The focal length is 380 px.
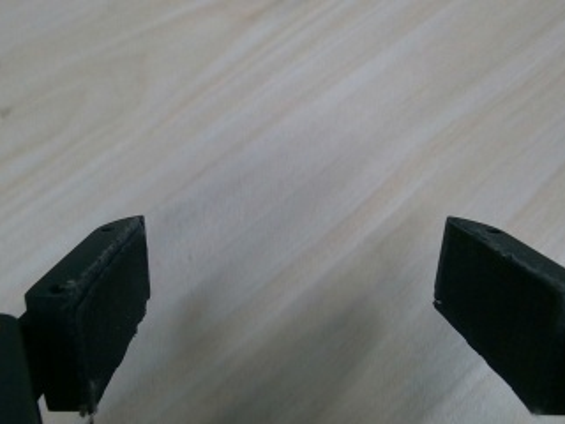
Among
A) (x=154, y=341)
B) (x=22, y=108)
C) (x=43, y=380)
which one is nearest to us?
(x=43, y=380)

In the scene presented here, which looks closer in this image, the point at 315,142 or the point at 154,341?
the point at 154,341

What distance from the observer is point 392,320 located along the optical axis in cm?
12.5

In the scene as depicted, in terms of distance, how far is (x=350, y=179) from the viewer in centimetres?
14.3

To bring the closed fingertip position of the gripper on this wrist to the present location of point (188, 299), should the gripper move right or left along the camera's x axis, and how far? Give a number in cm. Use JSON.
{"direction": "left", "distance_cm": 3.4}

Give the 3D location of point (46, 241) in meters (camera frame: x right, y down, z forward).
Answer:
(-0.082, 0.010, 0.128)

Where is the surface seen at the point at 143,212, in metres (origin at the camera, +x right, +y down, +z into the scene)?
(-0.049, 0.000, 0.133)

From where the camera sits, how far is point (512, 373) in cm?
7.7

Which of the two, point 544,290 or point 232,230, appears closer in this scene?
point 544,290

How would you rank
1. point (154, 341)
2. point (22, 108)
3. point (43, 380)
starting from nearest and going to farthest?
1. point (43, 380)
2. point (154, 341)
3. point (22, 108)

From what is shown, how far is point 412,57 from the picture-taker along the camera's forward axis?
167 millimetres

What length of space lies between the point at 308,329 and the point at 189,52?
0.403 ft

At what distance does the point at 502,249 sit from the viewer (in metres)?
0.08

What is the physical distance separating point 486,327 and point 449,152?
8.4 centimetres

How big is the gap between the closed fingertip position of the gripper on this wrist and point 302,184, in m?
0.03

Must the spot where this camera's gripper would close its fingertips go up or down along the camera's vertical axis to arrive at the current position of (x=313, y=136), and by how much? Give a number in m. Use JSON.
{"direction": "up", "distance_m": 0.036}

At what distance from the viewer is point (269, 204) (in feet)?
0.45

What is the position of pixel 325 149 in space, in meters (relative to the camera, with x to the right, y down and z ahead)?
(0.016, -0.024, 0.147)

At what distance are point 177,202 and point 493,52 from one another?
0.15 metres

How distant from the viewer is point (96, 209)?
0.436 ft

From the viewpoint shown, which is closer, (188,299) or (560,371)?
(560,371)

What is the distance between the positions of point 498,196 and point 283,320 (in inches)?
3.56

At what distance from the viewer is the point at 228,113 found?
0.15 meters

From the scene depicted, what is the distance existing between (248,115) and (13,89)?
0.10 metres

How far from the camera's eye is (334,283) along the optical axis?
0.13 metres

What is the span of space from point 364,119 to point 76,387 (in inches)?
5.14

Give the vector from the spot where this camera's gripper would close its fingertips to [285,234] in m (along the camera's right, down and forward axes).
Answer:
(-0.002, 0.000, 0.019)
